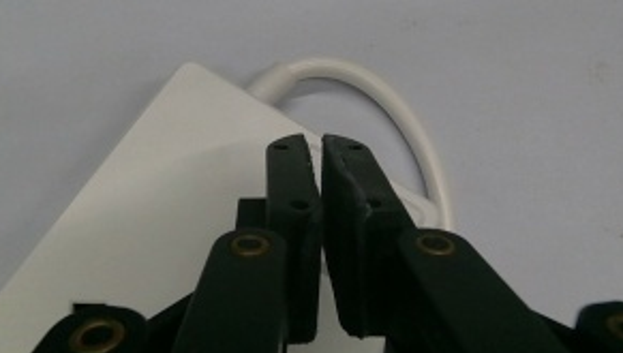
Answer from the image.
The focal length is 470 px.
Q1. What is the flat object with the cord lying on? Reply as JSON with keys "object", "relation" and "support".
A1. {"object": "flat white object with a cord", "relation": "on", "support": "pale grey surface"}

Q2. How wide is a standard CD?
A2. About 12 cm across.

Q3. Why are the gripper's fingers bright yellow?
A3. They aren't; they're black.

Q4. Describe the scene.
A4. A black two-fingered gripper is in the foreground, its fingers nearly closed. Behind it, a flat white object with a looped white cord lies on a plain pale grey surface.

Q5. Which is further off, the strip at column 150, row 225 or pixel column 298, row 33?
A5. pixel column 298, row 33

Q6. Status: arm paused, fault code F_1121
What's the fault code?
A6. The fault code is F_1121.

